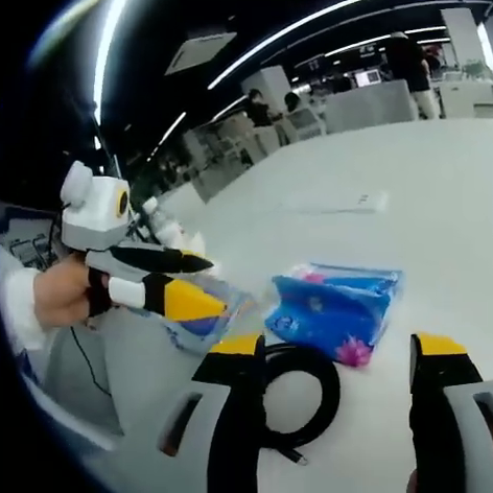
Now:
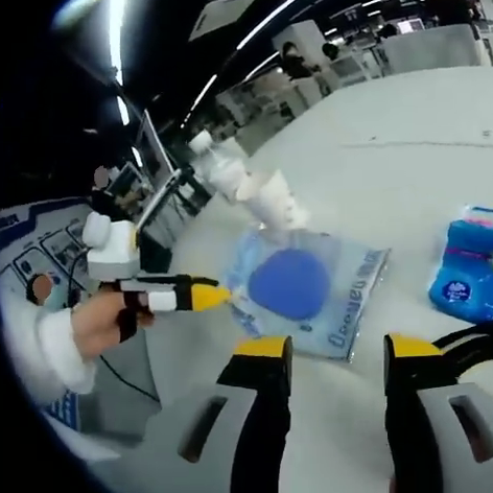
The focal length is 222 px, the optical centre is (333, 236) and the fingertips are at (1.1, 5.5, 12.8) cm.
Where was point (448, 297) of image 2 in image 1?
[277, 325]
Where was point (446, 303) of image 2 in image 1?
[276, 329]
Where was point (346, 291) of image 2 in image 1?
[225, 318]
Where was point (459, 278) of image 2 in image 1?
[288, 314]
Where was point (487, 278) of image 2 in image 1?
[306, 315]
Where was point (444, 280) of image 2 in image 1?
[278, 314]
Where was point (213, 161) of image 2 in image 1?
[158, 221]
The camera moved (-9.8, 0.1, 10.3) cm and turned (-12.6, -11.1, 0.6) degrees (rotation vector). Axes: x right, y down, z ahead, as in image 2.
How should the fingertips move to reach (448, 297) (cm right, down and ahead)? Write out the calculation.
Same point in image 1: (277, 325)
Lens distortion: too large to triangulate
Depth ≈ 14.2 cm
Right of the camera ≈ 8.4 cm
Down from the camera ≈ 4.4 cm
From the fingertips = (right, down, depth) - fingertips = (8.4, 4.4, 14.2) - (1.1, 5.5, 12.8) = (7.3, -1.1, 1.4) cm
Between the fingers? no
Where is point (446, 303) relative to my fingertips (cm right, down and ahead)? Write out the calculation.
Same point in image 1: (276, 329)
Lens distortion: too large to triangulate
Depth ≈ 14.0 cm
Right of the camera ≈ 8.2 cm
Down from the camera ≈ 4.8 cm
From the fingertips = (right, down, depth) - fingertips = (8.2, 4.8, 14.0) - (1.1, 5.5, 12.8) = (7.1, -0.7, 1.2) cm
Between the fingers? no
